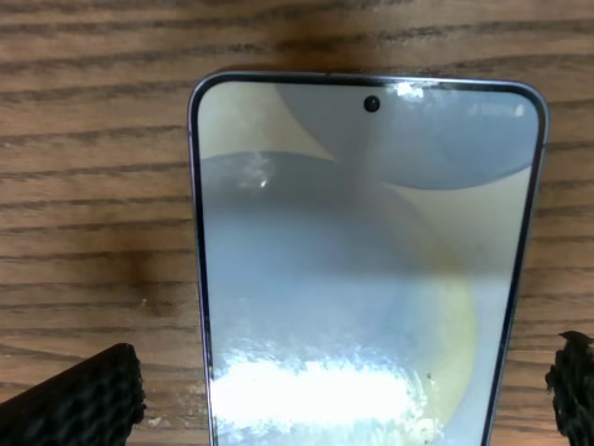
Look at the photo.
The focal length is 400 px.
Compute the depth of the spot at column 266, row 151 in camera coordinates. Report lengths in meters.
Somewhere near 0.087 m.
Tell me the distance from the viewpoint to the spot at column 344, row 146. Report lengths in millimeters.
Looks like 86 mm.
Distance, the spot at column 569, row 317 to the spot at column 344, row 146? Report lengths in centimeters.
I'd say 8.2 cm.
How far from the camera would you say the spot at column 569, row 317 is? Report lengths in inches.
Estimated at 4.2 in.
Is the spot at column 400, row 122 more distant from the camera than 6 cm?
yes
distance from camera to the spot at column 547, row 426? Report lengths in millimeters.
It's about 69 mm away.
